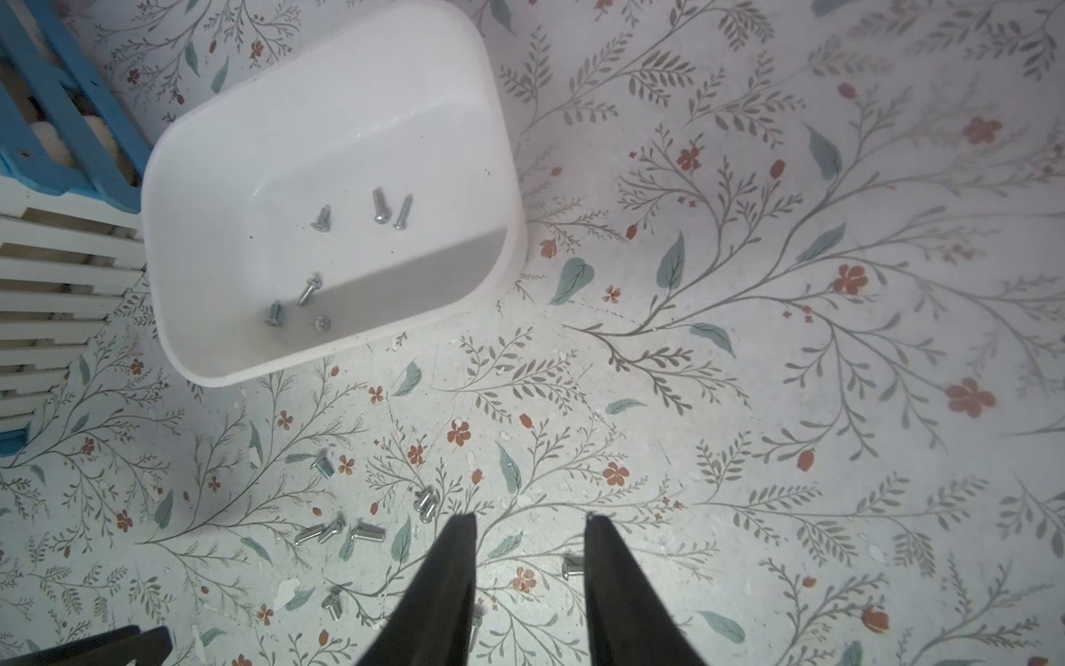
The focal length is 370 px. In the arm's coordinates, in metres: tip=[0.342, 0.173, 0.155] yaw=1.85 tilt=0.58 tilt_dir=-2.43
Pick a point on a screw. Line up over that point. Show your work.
Screw: at (405, 211)
Where the gripper would land: (590, 428)
Error right in the picture ≈ -0.131 m
Error up in the picture ≈ 0.135 m
Picture right, in the arm's axes = (cos(yaw), sin(yaw)) = (cos(1.85), sin(1.85)) = (-0.276, 0.961)
Picture up, in the arm's axes = (-sin(yaw), cos(yaw)) = (-0.961, -0.276)
Move = error right × picture right + error up × picture up = -0.131 × (-0.276, 0.961) + 0.135 × (-0.961, -0.276) = (-0.094, -0.163) m
Goal = tip + move = (0.342, 0.173) + (-0.094, -0.163) = (0.248, 0.010) m
Distance to move = √((-0.094)² + (-0.163)²) = 0.188 m
Lined up to begin with (within 0.02 m)? 0.188 ≥ 0.02, so no
